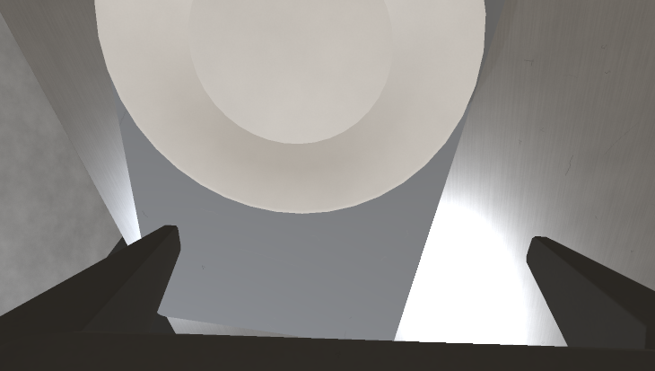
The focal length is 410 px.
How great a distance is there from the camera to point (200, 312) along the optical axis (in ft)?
1.233

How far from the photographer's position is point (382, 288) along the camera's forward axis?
0.339 metres

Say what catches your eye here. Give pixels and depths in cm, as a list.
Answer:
- plate [293,75]: 24.1 cm

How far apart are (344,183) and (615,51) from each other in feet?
0.546

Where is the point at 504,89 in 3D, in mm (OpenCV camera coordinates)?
(104, -56, 242)

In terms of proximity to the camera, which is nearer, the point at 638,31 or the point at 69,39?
the point at 638,31

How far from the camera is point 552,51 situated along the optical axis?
0.750 ft

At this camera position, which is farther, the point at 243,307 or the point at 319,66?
the point at 243,307

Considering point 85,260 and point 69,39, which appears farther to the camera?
point 85,260

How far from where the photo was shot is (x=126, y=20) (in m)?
0.219

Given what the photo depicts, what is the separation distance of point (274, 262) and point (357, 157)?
0.412 ft

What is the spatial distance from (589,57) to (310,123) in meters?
0.161

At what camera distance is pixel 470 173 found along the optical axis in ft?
0.901

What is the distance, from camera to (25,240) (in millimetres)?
617

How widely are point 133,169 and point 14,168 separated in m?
0.463

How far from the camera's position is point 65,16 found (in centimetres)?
23.7

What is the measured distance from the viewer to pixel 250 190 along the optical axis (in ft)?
0.895

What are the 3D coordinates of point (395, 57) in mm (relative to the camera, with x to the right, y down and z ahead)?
(38, -72, 231)
